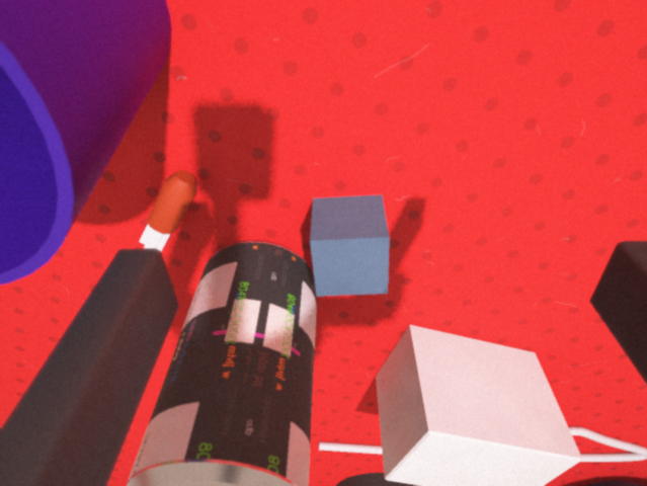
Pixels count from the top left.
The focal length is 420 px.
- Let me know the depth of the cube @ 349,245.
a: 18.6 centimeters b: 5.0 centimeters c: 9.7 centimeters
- a: 18.6 centimeters
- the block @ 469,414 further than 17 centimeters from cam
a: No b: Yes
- b: Yes
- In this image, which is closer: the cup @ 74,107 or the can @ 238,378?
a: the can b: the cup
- b: the cup
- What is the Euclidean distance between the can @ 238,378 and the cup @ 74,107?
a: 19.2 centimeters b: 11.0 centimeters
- b: 11.0 centimeters
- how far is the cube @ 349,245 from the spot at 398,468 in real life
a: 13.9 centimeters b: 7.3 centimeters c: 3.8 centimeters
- a: 13.9 centimeters
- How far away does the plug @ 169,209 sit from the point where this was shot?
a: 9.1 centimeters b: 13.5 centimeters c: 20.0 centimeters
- c: 20.0 centimeters
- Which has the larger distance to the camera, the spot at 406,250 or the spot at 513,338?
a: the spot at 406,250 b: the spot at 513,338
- b: the spot at 513,338
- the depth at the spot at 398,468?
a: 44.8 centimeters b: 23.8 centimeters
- b: 23.8 centimeters
